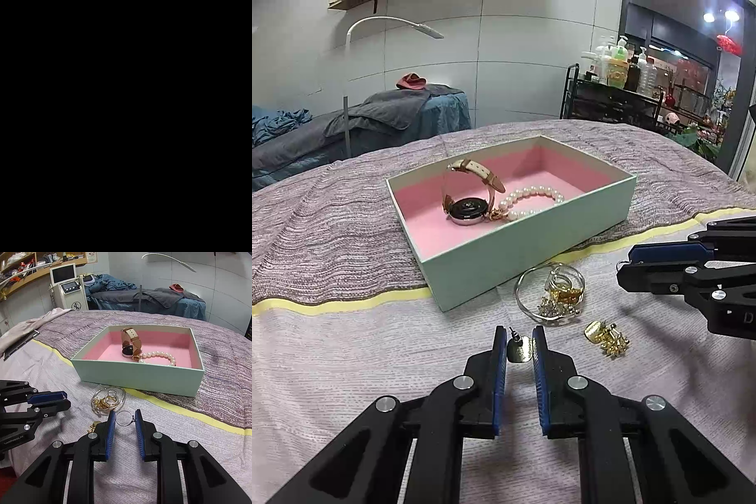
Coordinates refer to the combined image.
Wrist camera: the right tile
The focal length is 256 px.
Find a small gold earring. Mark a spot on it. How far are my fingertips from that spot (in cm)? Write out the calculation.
Where the fingertips would meet: pixel (517, 334), depth: about 13.1 cm
Small gold earring: pixel (521, 352), depth: about 11.8 cm
Forward = object depth - fingertip depth = 11.8 - 13.1 = -1.3 cm
Right of the fingertips: about 0.2 cm
Down from the fingertips: about 0.6 cm
Total distance = sqrt(forward^2 + right^2 + down^2) = sqrt((-1.3)^2 + 0.2^2 + 0.6^2) = 1.4 cm
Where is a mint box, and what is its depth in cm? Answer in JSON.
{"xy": [531, 253], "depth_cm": 18.5}
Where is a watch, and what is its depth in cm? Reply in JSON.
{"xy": [470, 199], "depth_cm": 25.6}
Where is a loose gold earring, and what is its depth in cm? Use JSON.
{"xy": [606, 334], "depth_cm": 15.1}
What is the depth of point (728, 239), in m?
0.126
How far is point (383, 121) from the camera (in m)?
0.667
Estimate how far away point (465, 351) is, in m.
0.148
